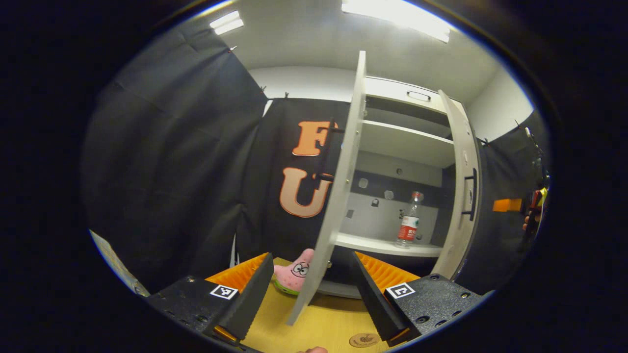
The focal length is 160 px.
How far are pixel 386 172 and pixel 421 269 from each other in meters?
0.583

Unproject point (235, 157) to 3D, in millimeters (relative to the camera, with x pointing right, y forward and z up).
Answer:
(-455, 833, 140)

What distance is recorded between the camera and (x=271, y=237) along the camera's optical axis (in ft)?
3.091

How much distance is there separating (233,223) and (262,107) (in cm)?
97.0

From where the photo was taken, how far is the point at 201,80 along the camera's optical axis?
1.414 ft

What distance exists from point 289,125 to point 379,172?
0.731 metres

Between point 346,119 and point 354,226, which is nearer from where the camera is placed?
point 354,226

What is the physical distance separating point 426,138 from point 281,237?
989 mm

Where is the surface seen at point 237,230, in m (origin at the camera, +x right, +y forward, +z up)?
(-0.462, 0.831, -0.361)

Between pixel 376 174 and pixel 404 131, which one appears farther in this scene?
pixel 376 174

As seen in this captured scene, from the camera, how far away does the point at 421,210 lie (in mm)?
613

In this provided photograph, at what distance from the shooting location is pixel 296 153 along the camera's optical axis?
0.994 m

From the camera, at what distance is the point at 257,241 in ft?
2.970

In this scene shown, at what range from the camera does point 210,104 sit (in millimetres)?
552

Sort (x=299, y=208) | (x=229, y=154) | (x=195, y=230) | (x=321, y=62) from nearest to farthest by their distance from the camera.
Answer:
(x=195, y=230)
(x=229, y=154)
(x=299, y=208)
(x=321, y=62)

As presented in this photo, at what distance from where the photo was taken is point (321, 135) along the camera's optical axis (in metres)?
1.000

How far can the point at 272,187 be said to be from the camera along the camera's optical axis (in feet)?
3.211

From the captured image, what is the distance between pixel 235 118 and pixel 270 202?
628 mm

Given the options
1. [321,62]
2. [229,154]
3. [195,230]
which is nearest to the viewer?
[195,230]

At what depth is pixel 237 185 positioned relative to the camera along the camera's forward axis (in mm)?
847

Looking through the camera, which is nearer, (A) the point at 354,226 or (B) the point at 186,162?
(B) the point at 186,162

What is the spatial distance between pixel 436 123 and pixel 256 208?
1.137m

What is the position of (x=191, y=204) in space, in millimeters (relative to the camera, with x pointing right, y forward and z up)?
(-536, 529, -132)
